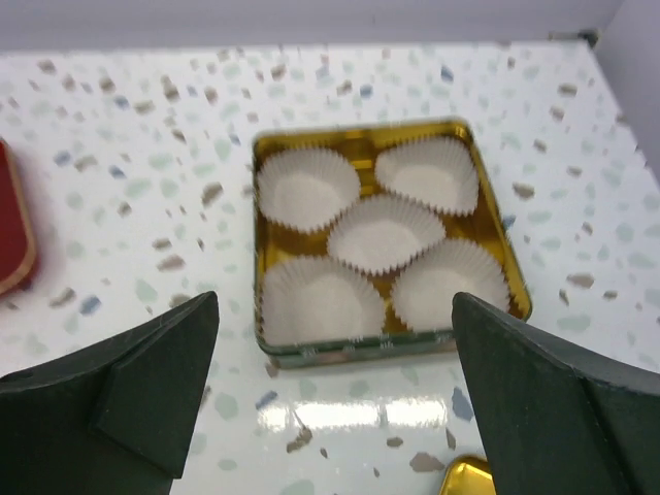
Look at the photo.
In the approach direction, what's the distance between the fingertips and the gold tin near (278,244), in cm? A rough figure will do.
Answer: 13
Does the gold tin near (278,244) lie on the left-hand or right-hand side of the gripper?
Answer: left
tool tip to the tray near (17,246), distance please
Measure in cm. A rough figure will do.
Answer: 31
